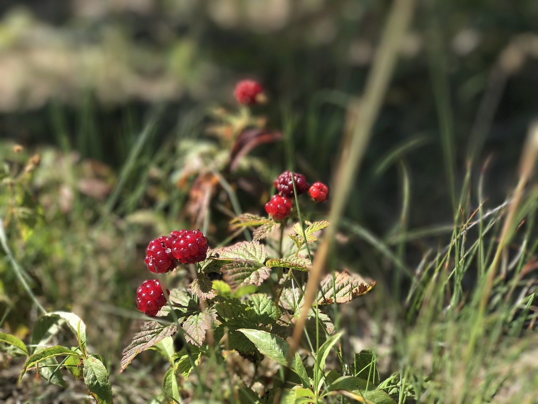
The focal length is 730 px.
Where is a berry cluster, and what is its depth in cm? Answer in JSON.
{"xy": [167, 262], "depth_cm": 25.3}
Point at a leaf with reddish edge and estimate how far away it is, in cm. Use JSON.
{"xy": [343, 288], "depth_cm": 26.8}
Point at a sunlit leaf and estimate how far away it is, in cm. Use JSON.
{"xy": [146, 340], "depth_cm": 25.0}
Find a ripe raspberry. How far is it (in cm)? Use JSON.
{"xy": [151, 296], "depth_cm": 25.2}
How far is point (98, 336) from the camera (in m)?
0.337
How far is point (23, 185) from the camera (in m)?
0.325
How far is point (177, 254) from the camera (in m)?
0.247
